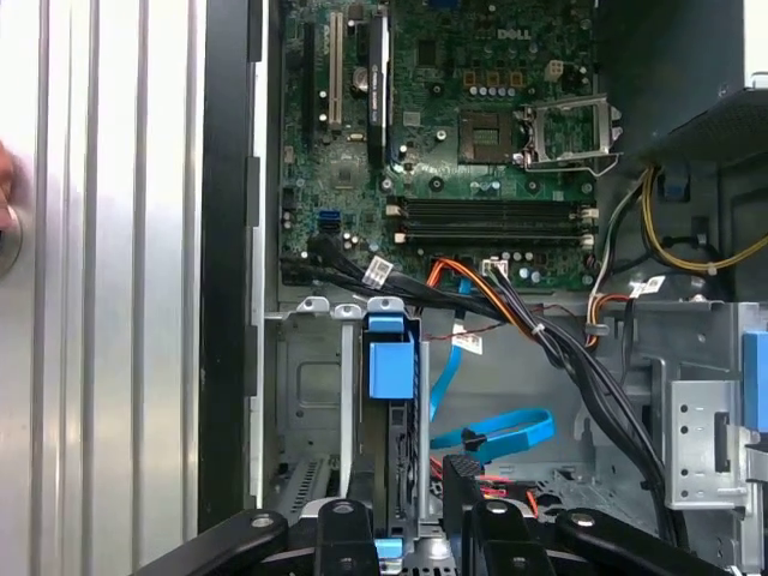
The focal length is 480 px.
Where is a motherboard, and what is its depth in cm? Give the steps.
Position in the image: (441, 129)
Edges: (283, 138), (606, 146)
Apparent size = sqrt((606 - 283)^2 + (146 - 138)^2) = 323 px
Actual size ≈ 24.1 cm
Depth = focal length * actual size / apparent size = 480 * 24.1 / 323 = 35.8 cm
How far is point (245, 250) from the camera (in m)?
0.210
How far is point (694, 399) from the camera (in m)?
0.222
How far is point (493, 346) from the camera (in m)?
0.386
